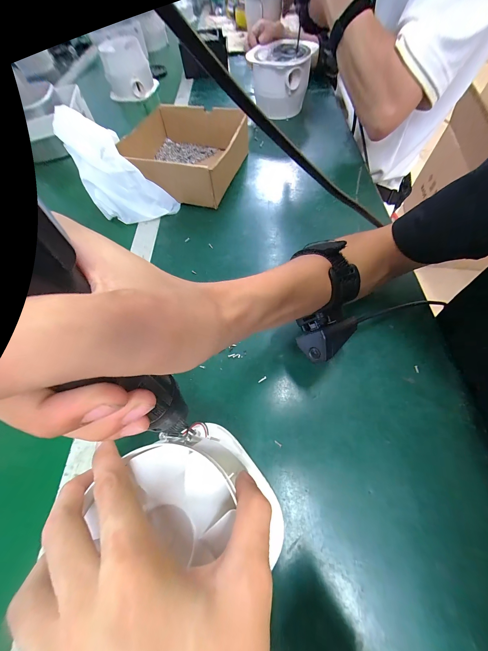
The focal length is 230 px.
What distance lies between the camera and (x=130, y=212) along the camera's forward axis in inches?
15.94

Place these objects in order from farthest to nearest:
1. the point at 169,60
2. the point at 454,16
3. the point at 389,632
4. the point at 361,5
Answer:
the point at 169,60 → the point at 361,5 → the point at 454,16 → the point at 389,632

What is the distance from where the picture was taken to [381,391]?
0.258m

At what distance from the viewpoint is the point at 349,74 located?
1.279 feet

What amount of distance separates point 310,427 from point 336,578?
117 mm

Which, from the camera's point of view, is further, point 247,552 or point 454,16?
point 454,16

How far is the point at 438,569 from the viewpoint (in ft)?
0.635

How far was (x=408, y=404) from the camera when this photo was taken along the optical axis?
0.249m

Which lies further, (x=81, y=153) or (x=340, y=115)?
(x=340, y=115)

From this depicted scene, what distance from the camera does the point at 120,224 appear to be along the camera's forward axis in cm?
43.2

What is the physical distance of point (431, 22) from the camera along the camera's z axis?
1.052ft

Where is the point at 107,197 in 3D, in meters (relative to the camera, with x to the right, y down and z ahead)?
(-0.234, -0.218, 0.392)

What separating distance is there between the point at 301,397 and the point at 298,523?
11.4 cm

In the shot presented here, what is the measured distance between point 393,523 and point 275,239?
14.70 inches

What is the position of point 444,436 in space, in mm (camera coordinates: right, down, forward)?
(204, 113, 233)

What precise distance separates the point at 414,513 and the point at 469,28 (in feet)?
1.992

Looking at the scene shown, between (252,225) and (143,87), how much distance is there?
67.0 cm

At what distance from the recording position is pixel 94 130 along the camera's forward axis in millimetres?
368

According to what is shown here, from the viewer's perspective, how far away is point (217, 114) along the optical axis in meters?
0.448

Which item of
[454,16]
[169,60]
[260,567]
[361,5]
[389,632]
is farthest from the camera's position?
[169,60]

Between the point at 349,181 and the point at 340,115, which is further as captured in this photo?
the point at 340,115

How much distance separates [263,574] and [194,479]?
7.5cm

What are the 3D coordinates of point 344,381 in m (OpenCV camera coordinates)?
(0.117, 0.065, 0.267)
